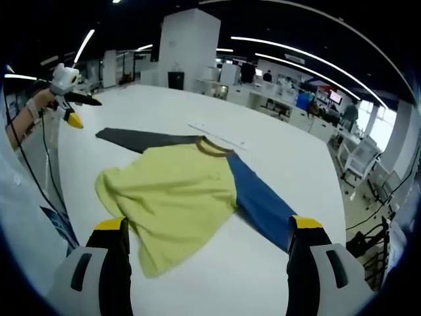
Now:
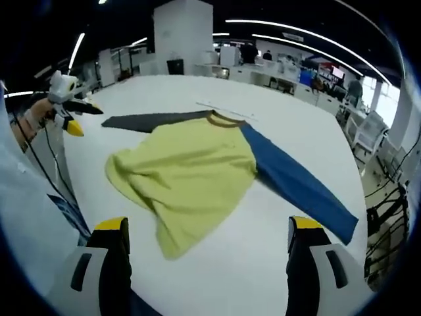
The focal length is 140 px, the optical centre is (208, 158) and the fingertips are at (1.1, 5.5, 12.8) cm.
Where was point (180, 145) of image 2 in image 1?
[167, 171]
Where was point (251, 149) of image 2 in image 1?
[234, 182]
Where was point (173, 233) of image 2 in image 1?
[153, 256]
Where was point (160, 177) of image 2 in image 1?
[145, 202]
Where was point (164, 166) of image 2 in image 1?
[150, 192]
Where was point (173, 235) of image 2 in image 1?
[154, 258]
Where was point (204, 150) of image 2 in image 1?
[189, 180]
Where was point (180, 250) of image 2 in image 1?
[158, 271]
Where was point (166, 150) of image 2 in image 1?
[153, 176]
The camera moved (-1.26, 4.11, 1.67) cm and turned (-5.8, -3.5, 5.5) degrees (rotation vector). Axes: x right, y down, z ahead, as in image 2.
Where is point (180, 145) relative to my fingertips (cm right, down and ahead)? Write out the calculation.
Match in image 1: (167, 171)
Lens distortion: too large to triangulate
Estimated depth: about 34.7 cm
Right of the camera = (x - centre x) * depth / focal length = (180 - 208) * 34.7 / 140 = -6.9 cm
Down from the camera = (y - centre y) * depth / focal length = (145 - 158) * 34.7 / 140 = -3.2 cm
Offset = (right, down, depth) - fingertips = (-6.9, -3.2, 34.7) - (1.1, 5.5, 12.8) = (-8.0, -8.7, 21.9) cm
Would the fingertips close on that exact spot? no
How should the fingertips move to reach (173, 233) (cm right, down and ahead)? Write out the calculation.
Match in image 1: (153, 256)
Lens distortion: too large to triangulate
Estimated depth: about 18.3 cm
Right of the camera: about -5.2 cm
Down from the camera: about 11.3 cm
Offset = (right, down, depth) - fingertips = (-5.2, 11.3, 18.3) - (1.1, 5.5, 12.8) = (-6.3, 5.8, 5.5) cm
Would the fingertips close on that exact spot? no
